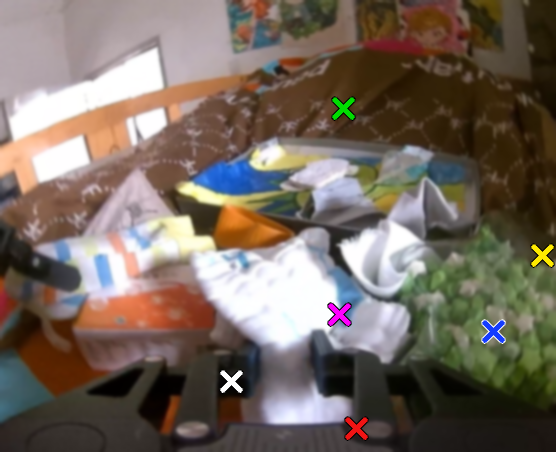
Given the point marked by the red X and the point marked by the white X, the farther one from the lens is the point marked by the white X.
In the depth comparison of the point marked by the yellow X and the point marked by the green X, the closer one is the point marked by the yellow X.
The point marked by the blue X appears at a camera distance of 135 millimetres.
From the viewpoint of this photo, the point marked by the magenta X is 156 millimetres away.
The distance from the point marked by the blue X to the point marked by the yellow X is 75 millimetres.
